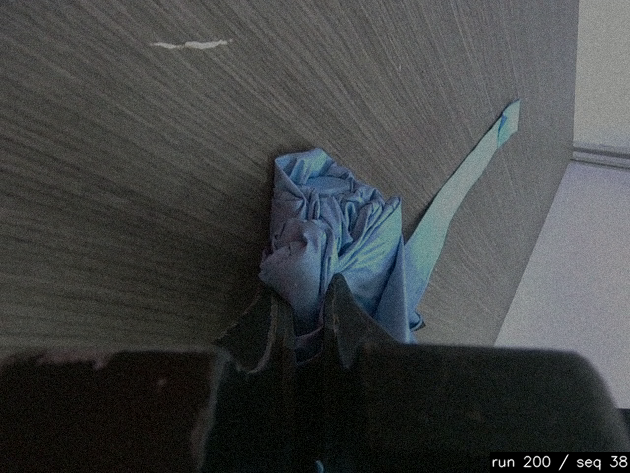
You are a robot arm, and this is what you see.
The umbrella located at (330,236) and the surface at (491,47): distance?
0.220 meters.
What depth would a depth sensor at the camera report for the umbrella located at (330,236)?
0.130 meters.
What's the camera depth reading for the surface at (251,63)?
0.123 meters.
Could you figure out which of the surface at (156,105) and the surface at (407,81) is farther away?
The surface at (407,81).
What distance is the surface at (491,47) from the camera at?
0.264 meters.
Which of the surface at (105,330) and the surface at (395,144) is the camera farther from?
The surface at (395,144).
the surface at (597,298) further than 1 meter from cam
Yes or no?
No.
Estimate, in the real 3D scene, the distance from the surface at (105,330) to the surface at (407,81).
0.173 meters.
